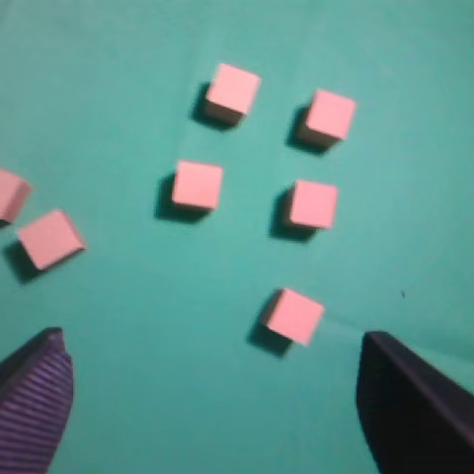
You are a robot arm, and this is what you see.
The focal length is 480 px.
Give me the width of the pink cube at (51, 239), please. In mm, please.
33
